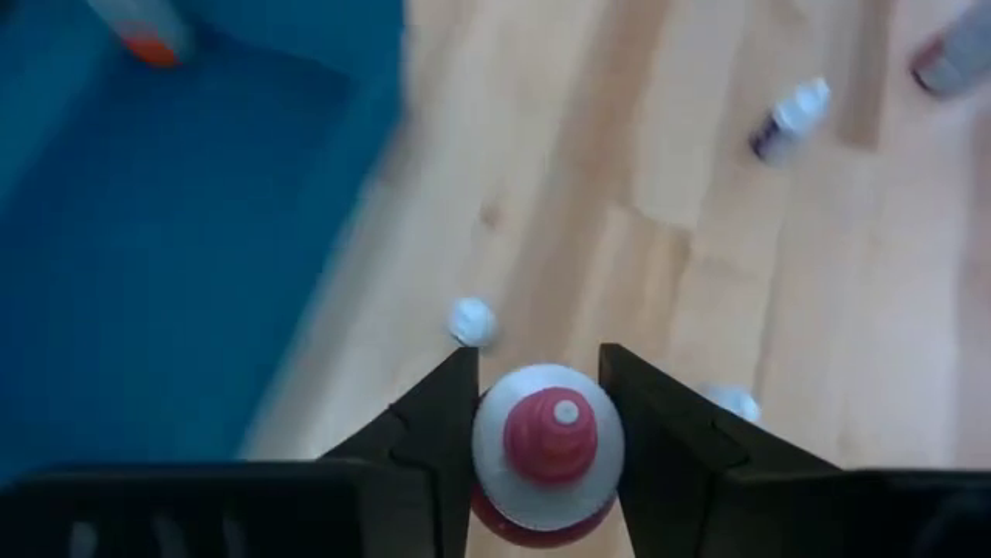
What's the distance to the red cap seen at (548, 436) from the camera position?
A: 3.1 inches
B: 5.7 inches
A
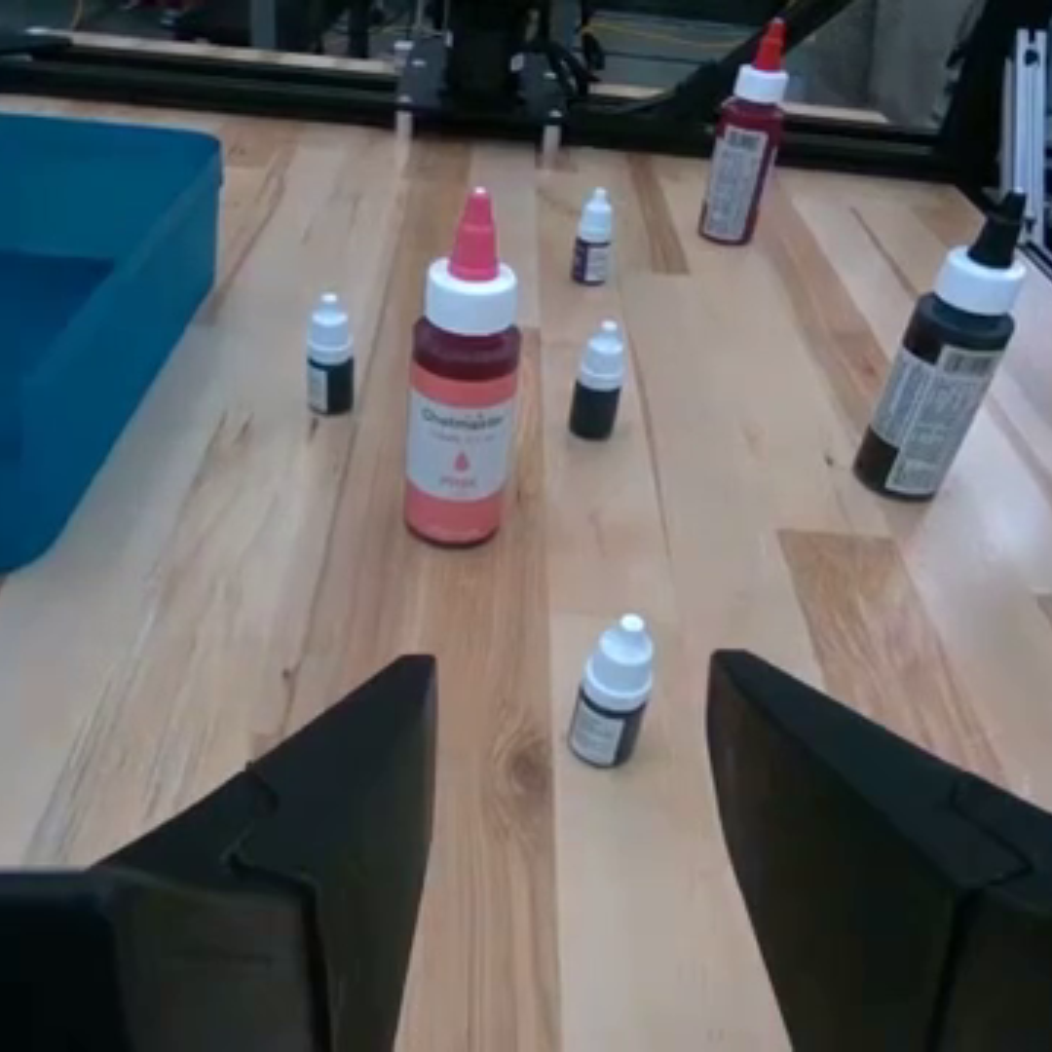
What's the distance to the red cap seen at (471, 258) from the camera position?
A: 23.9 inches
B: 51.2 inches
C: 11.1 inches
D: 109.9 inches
C
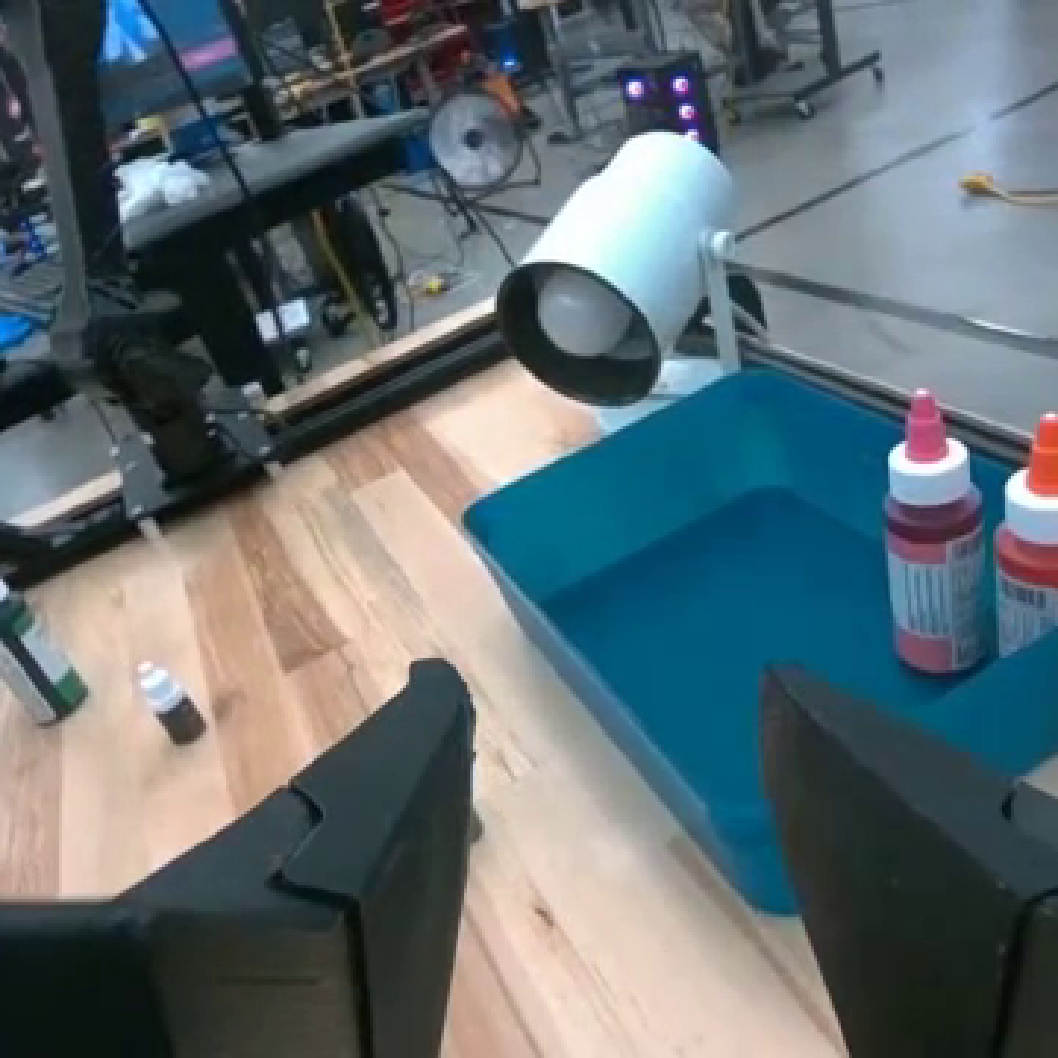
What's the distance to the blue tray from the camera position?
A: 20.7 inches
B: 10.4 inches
A
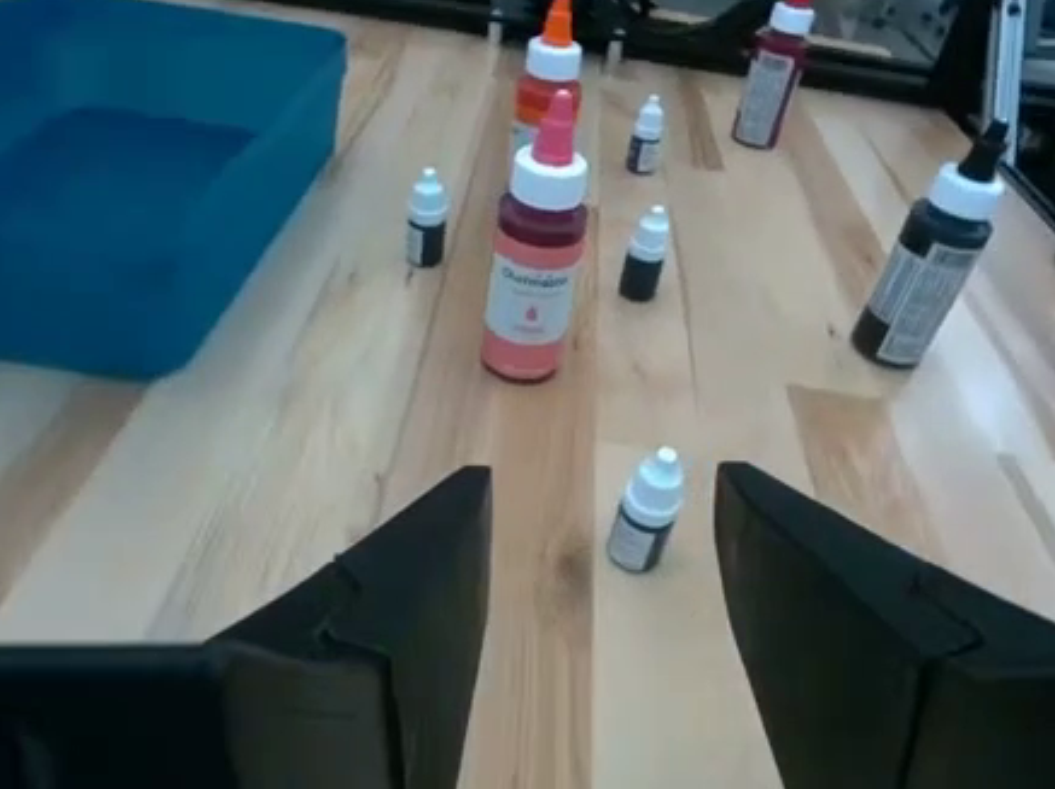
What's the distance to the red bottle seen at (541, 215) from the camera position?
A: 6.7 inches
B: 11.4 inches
B
